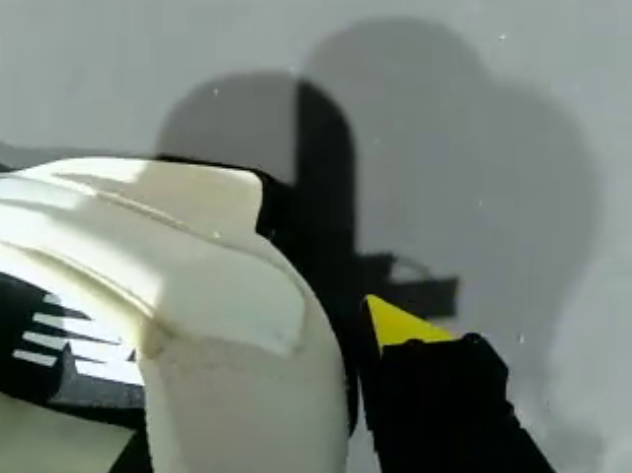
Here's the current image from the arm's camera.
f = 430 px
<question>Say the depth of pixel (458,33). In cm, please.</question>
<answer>It's roughly 14.0 cm from the lens.</answer>
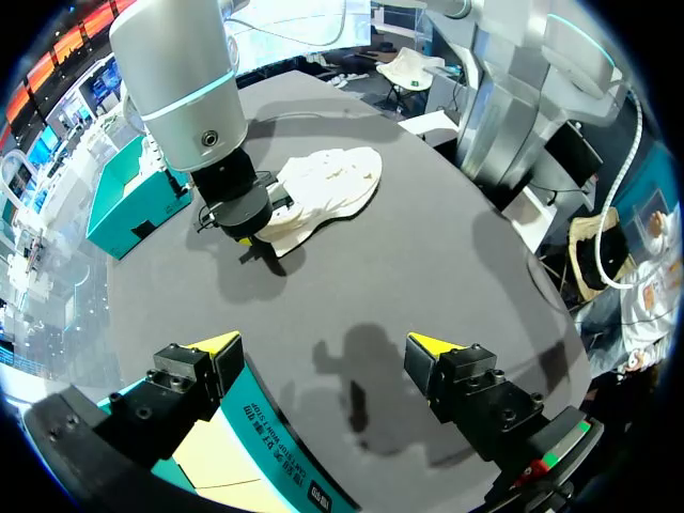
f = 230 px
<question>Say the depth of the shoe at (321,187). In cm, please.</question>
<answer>It's roughly 38.3 cm from the lens.</answer>
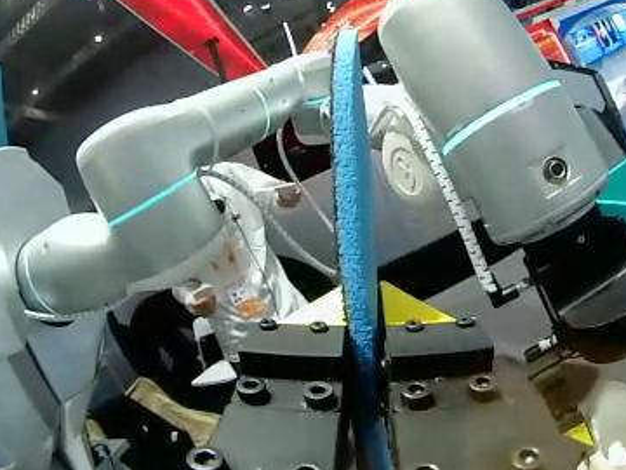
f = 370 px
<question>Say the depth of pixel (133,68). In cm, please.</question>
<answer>It's roughly 586.5 cm from the lens.</answer>
